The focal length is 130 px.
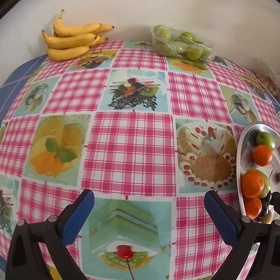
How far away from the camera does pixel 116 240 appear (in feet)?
0.41

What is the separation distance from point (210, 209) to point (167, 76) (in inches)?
10.11

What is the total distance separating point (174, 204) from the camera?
0.15 meters

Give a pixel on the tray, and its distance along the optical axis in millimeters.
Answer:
(238, 155), 145 millimeters

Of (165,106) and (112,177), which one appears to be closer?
(112,177)

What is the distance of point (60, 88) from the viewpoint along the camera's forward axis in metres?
0.24

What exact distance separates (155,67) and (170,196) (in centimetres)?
26.1

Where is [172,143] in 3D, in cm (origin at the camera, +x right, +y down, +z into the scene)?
(4.6, 0.5, 18.5)

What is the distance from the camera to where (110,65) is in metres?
0.27

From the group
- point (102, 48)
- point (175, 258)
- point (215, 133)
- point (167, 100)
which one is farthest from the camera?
point (102, 48)

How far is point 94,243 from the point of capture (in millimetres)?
119

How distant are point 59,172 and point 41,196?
0.05 metres

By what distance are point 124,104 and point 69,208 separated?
0.18m

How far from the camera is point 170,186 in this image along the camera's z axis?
15.8cm

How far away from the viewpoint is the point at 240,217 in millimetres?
55

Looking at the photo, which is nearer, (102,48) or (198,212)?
(198,212)

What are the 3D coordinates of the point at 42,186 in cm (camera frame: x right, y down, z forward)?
(-14.7, 6.4, 14.9)

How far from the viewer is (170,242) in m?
0.12
